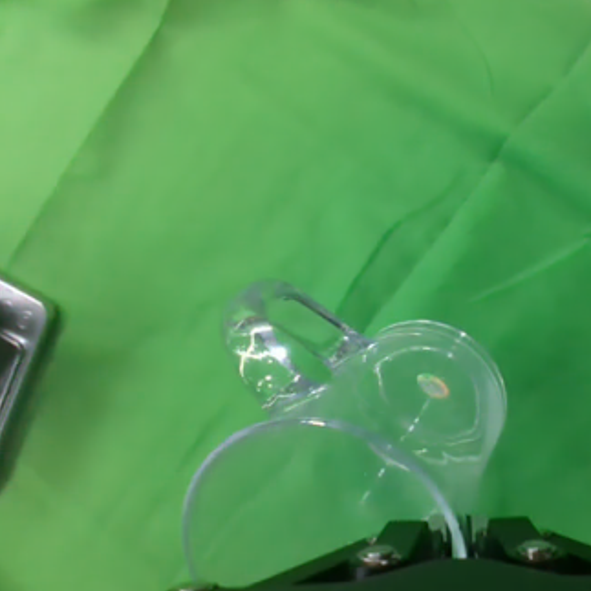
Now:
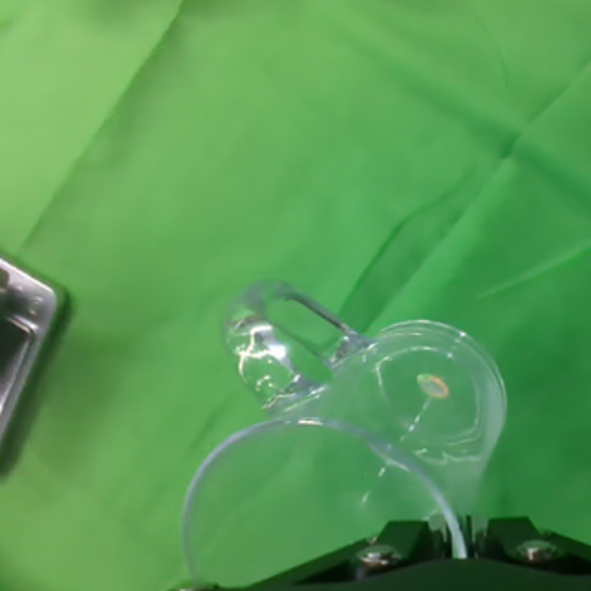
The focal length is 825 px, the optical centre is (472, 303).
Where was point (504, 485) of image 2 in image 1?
[503, 485]
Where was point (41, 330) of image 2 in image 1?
[31, 344]
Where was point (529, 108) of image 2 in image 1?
[515, 112]
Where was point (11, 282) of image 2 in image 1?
[0, 297]
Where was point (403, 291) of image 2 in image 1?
[394, 297]
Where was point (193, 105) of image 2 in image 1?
[179, 115]
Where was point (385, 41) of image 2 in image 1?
[370, 48]
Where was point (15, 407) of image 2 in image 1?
[7, 421]
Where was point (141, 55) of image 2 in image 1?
[126, 67]
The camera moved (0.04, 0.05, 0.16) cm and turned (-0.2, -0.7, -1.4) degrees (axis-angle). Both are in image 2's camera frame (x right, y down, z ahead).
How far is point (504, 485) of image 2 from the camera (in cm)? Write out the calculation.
In image 1: (503, 485)
Lens distortion: small
Without the rotation = (503, 485) rotated by (0.2, 0.7, 1.4) degrees = (509, 483)
Parallax in x = 509 - 504 = 5 px, too small to triangulate
Depth: about 42.1 cm
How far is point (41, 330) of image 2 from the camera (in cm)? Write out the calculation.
In image 1: (31, 344)
Lens distortion: small
Without the rotation = (31, 344) rotated by (0.2, 0.7, 1.4) degrees = (43, 330)
Parallax in x = 43 - 41 = 2 px, too small to triangulate
Depth: about 45.1 cm
